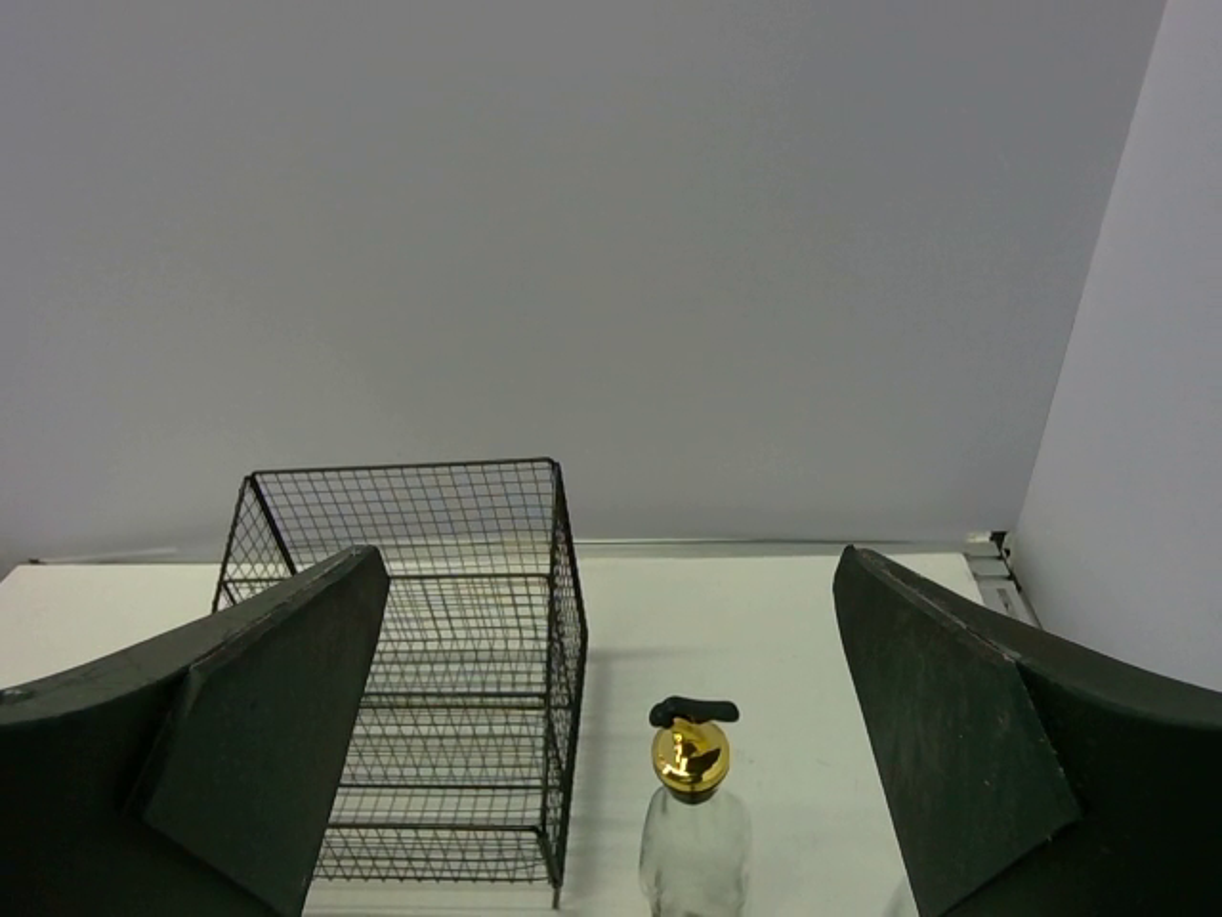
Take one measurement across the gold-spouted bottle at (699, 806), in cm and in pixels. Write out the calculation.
True size ~ 4.7 cm
Endpoints: (648, 806), (743, 806)
Size in pixels = 743 - 648 = 95 px
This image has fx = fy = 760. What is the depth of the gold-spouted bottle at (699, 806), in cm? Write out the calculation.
Depth = focal length * true size / size in pixels = 760 * 4.7 / 95 = 37.6 cm
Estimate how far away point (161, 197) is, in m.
0.650
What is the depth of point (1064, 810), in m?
0.073
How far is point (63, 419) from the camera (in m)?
0.808
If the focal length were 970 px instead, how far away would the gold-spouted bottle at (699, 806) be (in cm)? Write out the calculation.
Depth = focal length * true size / size in pixels = 970 * 4.7 / 95 = 48.0 cm
